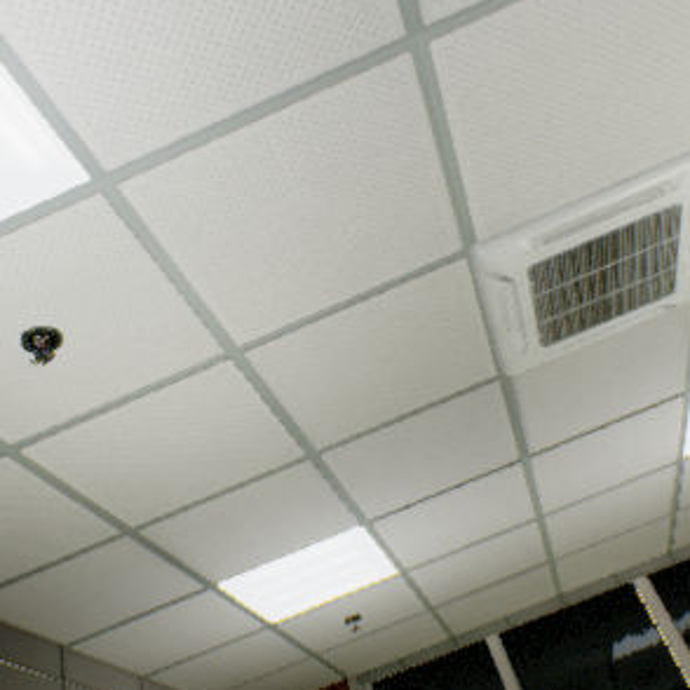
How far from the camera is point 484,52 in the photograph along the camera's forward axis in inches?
85.7

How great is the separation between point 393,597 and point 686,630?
8.95 feet

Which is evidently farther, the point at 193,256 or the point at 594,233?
the point at 594,233

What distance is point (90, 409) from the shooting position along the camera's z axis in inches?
117

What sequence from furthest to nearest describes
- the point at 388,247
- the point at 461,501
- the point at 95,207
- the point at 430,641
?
the point at 430,641 > the point at 461,501 > the point at 388,247 > the point at 95,207

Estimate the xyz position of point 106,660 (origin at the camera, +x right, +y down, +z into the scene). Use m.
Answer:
(-1.58, 2.02, 5.11)

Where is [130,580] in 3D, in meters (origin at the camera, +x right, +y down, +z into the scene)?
(-1.20, 1.28, 4.29)

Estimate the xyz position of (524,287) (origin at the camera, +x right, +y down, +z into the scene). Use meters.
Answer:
(0.72, -0.25, 3.09)

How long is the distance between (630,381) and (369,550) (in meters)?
1.92

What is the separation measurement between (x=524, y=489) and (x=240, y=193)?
324cm

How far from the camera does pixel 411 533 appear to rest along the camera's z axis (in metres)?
4.94

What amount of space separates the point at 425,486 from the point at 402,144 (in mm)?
2544

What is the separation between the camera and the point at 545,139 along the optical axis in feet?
8.33

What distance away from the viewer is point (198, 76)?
1950 mm

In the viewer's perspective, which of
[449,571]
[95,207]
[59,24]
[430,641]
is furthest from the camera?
[430,641]

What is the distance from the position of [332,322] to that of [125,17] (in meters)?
1.51

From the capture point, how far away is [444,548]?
5.29 m

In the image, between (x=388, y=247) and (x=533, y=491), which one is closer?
(x=388, y=247)

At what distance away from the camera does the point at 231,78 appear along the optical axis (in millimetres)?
1986

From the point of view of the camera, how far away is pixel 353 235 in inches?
104

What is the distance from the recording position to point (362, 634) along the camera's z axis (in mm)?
6307

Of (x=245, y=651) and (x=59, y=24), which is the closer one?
(x=59, y=24)

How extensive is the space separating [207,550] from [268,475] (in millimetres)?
758
